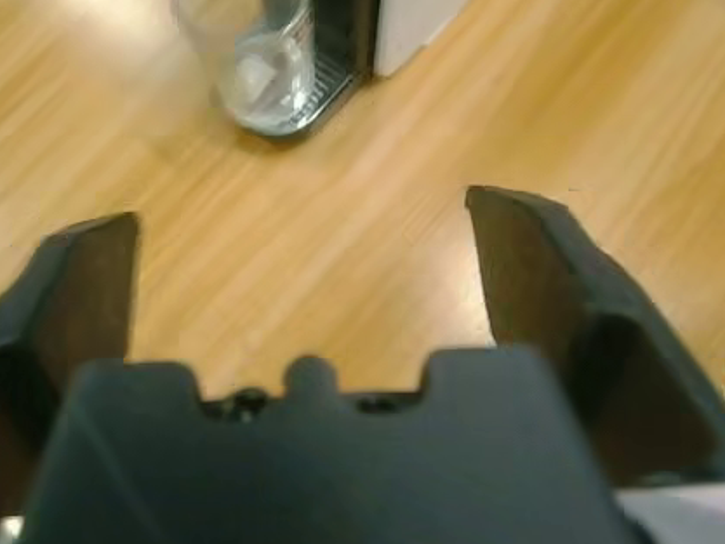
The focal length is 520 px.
**Question:** Of the spot at <485, 92> and the spot at <190, 468>, which lies nearer to the camera?
(A) the spot at <190, 468>
(B) the spot at <485, 92>
**Answer:** A

**Question:** How far back from the lens is the spot at <659, 165>?
(A) 14.3 in
(B) 26.7 in
**Answer:** A

**Question:** Less than 18 in from the camera: is that where the spot at <649, 143> is?
(A) No
(B) Yes
**Answer:** B

**Question:** How far is the spot at <381, 16> from where the picture was taken?
(A) 5.7 in
(B) 11.9 in
(C) 24.8 in
**Answer:** B

**Question:** What depth does the camera see the spot at <665, 197> at?
(A) 7.9 in
(B) 14.1 in
**Answer:** B

